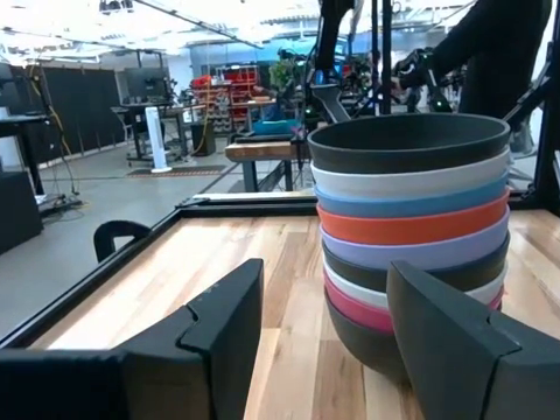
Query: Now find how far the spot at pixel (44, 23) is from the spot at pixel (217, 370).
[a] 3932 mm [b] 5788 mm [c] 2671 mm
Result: [b]
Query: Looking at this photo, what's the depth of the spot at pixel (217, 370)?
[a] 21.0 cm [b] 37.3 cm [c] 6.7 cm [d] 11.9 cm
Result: [c]
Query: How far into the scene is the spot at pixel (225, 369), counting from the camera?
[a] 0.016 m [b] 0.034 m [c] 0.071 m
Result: [c]
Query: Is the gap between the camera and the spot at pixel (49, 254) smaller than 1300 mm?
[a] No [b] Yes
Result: [a]
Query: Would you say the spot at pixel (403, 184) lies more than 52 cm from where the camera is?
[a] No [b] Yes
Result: [a]
